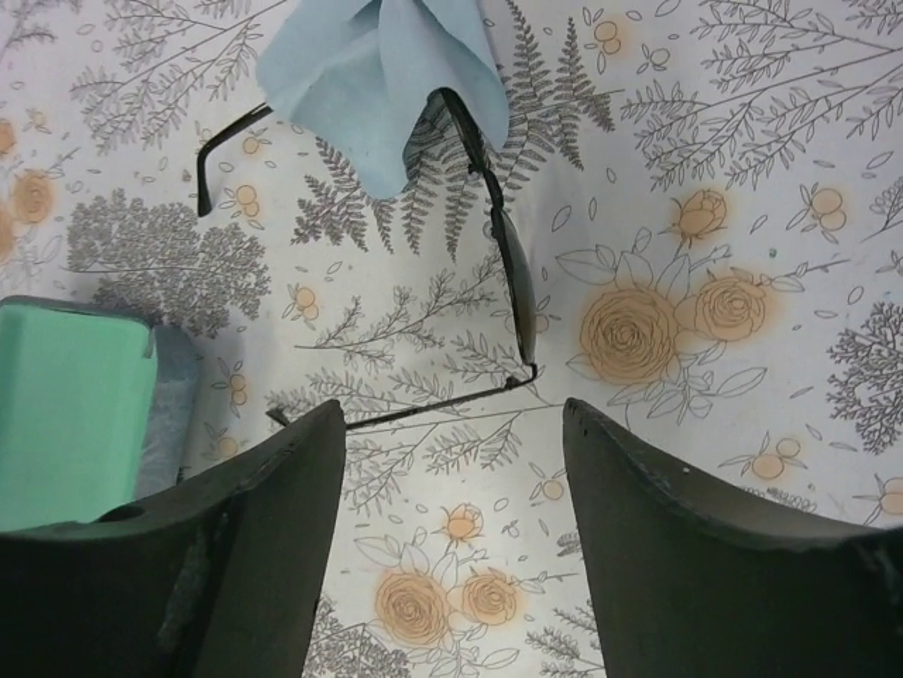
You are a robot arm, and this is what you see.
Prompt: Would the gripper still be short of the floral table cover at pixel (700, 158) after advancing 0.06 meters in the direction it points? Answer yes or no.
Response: Yes

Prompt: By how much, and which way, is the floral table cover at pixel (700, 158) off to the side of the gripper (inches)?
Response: right by 3.9

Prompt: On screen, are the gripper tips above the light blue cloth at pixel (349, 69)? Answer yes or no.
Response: No

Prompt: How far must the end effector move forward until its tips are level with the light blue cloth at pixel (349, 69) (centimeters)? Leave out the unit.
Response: 14.4

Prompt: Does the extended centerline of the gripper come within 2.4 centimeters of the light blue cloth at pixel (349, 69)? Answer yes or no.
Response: No

